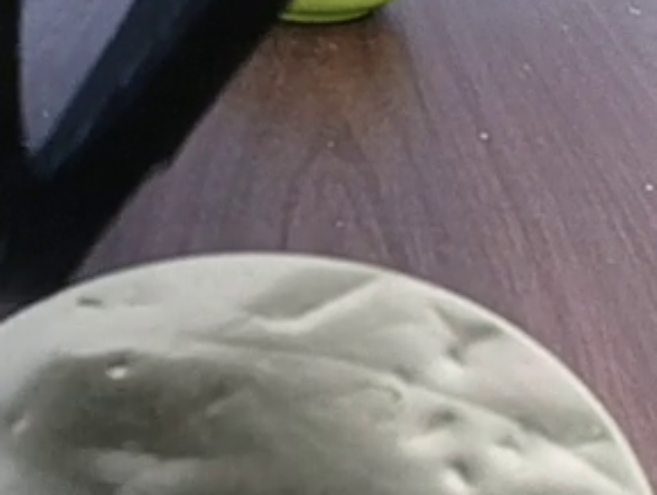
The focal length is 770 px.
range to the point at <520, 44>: 14 inches.
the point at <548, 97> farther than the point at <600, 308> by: 4 inches.
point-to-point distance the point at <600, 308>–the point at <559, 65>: 7 inches.
